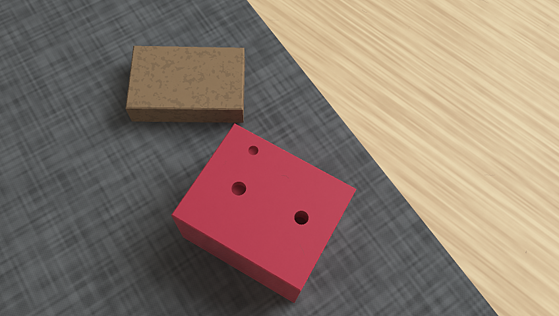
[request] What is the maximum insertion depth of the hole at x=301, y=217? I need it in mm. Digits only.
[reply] 12
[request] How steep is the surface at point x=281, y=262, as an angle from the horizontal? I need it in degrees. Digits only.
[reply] 0
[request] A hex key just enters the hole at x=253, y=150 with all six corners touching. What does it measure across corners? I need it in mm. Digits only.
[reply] 6
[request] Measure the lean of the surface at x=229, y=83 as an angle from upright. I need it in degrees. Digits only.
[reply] 90
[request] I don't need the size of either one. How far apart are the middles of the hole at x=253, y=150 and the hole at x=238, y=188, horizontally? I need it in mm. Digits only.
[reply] 23
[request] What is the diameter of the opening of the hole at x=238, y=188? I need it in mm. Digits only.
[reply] 8
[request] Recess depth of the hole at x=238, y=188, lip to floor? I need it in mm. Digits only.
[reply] 6
